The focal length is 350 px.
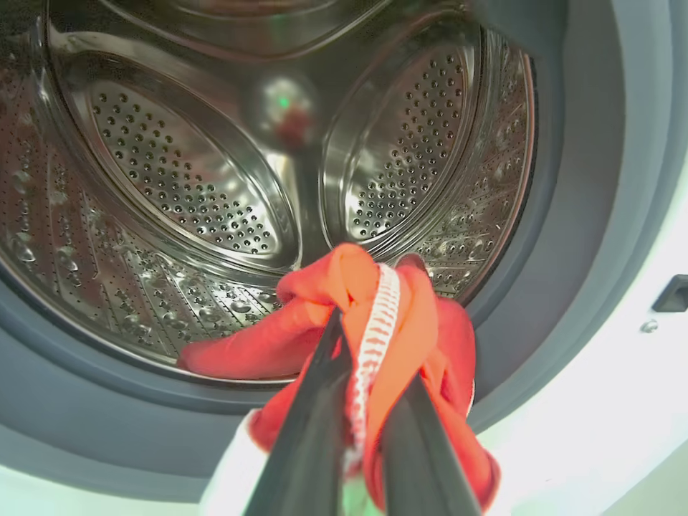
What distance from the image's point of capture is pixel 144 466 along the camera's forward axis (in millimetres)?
204

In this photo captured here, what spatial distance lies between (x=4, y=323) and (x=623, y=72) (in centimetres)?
29.1

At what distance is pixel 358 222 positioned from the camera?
51.6cm

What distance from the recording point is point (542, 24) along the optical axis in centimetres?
11.8

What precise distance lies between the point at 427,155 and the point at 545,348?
1.146 ft

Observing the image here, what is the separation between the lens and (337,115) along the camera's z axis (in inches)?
17.75

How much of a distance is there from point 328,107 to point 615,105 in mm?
386

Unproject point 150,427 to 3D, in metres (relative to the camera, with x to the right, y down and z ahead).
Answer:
(-0.117, 0.103, 0.220)

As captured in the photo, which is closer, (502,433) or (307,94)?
(502,433)

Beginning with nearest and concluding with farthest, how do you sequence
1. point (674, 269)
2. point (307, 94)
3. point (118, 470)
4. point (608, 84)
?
point (608, 84), point (674, 269), point (118, 470), point (307, 94)

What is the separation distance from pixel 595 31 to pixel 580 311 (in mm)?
113

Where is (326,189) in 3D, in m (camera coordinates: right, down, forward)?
(-0.024, -0.096, 0.499)

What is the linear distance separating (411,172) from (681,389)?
1.215ft

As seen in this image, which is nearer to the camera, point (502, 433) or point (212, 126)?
point (502, 433)

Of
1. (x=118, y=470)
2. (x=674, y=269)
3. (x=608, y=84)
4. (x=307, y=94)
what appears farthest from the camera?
(x=307, y=94)

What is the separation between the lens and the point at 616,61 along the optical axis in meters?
0.094

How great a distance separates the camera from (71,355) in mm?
218

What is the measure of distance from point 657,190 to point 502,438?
172 millimetres

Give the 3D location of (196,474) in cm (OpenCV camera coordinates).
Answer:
(-8.6, 12.7, 21.2)

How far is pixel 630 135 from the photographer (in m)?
0.105

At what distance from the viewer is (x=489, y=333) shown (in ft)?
0.633

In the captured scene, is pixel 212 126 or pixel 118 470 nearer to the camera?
pixel 118 470

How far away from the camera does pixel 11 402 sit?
178mm
